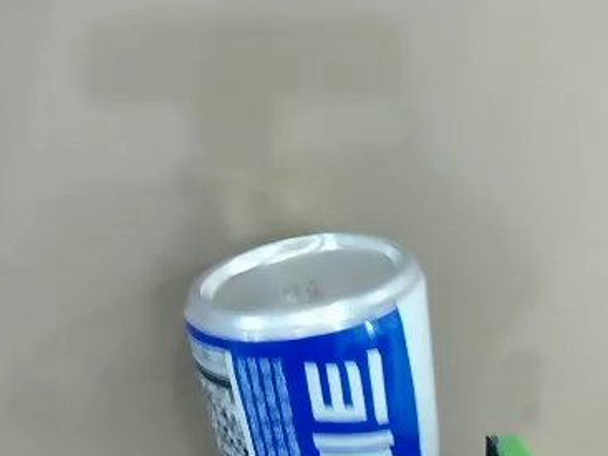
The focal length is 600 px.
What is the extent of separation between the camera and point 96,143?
12.6 centimetres

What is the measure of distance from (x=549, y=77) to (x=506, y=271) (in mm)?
55

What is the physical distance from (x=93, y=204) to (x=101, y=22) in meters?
0.041

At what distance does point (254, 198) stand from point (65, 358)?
5.9cm

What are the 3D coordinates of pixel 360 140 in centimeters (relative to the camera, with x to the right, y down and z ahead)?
(1.3, -2.1, 14.1)

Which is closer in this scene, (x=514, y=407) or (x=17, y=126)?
(x=17, y=126)

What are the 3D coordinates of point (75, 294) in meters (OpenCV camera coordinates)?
(-0.053, 0.015, 0.131)

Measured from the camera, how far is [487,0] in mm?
143

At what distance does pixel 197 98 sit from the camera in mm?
130

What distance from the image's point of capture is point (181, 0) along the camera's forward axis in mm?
125

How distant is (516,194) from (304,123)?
0.061 m

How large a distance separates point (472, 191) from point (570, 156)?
0.033 meters

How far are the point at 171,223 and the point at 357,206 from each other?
0.145 feet

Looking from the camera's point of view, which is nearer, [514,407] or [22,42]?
[22,42]

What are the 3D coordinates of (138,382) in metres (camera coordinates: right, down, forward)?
(-0.041, 0.037, 0.139)

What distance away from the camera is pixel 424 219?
149 millimetres

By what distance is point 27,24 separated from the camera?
0.385ft

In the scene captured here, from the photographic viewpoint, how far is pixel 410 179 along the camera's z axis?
147 mm

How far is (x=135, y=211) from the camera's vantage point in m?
0.132

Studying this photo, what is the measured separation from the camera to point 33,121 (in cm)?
12.2
